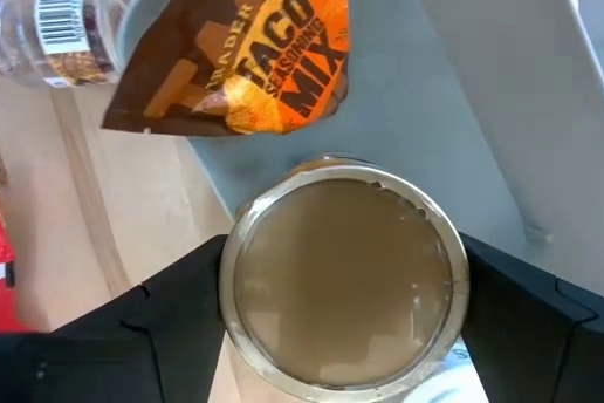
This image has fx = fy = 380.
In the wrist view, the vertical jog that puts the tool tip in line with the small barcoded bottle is 6.1 centimetres up.
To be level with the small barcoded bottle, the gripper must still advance 6.8 centimetres.
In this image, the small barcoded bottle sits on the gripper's left.
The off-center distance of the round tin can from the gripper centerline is 0.2 centimetres to the left.
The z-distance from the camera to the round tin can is 9.0 centimetres.
